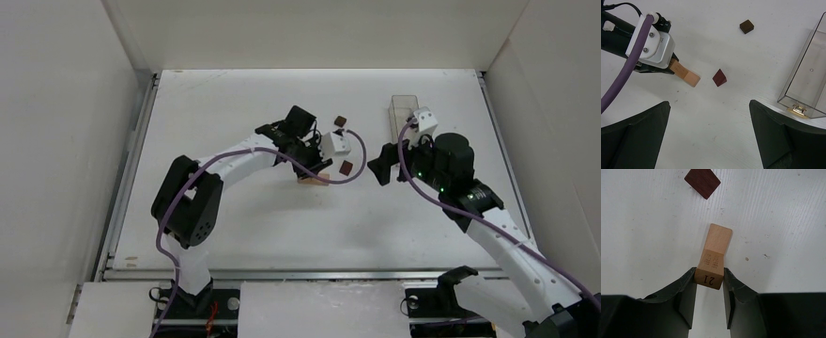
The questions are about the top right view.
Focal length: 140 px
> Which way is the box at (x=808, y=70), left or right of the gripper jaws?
right
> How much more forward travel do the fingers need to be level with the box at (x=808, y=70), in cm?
15.8 centimeters
